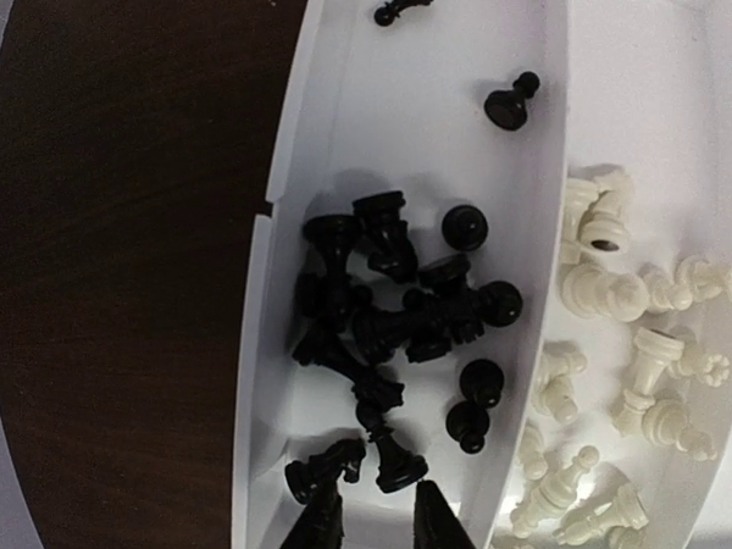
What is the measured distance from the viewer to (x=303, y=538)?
0.214 feet

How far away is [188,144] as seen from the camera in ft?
0.531

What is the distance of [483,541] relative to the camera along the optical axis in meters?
0.111

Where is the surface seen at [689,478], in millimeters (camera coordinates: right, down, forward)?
(120, 75, 106)

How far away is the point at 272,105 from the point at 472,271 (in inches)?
4.03

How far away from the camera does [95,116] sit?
0.566 feet

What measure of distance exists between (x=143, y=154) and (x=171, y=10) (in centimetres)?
8.0

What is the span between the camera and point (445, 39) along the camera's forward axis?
139 millimetres

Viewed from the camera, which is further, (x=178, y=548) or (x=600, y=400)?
(x=178, y=548)

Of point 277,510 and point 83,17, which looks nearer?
point 277,510

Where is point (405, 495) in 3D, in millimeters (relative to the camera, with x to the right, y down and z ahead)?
(15, 86, 143)

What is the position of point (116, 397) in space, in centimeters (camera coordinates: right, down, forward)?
(-12.3, 5.9, 17.0)

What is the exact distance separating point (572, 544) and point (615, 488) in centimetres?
2.9

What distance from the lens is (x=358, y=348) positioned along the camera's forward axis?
0.135 m

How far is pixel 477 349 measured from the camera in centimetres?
13.8

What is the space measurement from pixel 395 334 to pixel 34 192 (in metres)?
0.218

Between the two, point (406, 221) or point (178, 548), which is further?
point (178, 548)

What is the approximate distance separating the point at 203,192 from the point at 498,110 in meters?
0.119

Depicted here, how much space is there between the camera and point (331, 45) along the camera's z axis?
0.406ft

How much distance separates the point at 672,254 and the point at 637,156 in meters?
0.039

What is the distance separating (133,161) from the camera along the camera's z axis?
16.7cm
